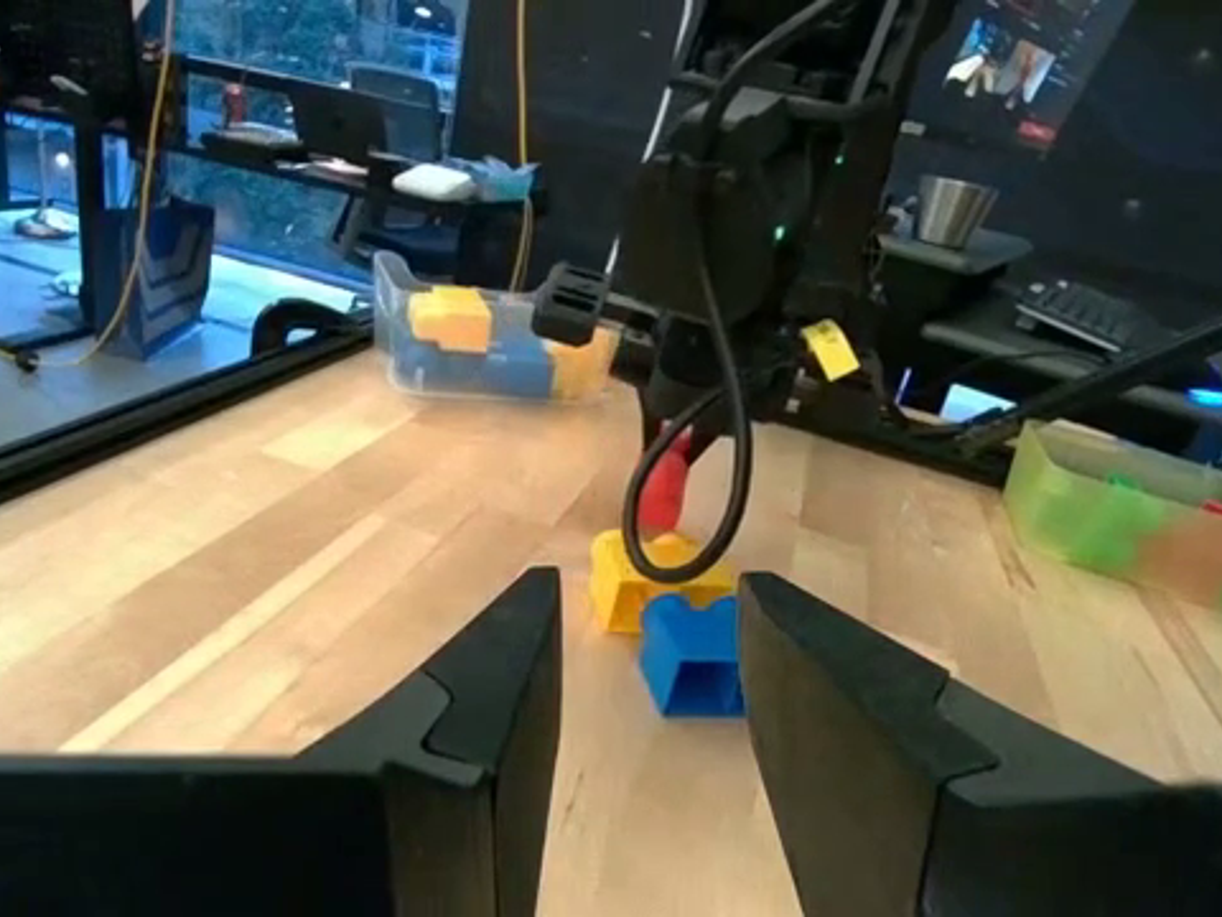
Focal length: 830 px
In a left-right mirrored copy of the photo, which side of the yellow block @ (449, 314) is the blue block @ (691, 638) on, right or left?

left

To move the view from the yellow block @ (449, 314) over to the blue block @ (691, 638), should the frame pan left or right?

right

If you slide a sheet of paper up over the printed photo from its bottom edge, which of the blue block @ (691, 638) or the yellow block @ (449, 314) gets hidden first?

the blue block

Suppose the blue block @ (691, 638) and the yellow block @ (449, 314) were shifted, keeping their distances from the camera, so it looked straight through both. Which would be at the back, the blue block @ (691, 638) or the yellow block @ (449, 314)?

the yellow block

